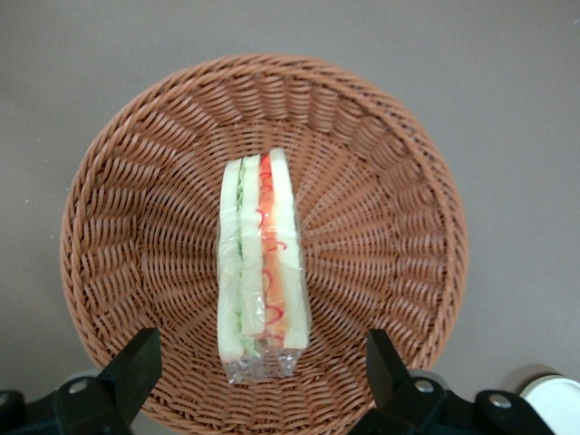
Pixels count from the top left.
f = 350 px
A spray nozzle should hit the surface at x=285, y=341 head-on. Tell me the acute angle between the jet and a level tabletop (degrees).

75

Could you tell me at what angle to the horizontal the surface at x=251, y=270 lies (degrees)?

39

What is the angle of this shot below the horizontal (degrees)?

84

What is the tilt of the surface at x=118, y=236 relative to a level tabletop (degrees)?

60

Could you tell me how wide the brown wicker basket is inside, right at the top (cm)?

26.6

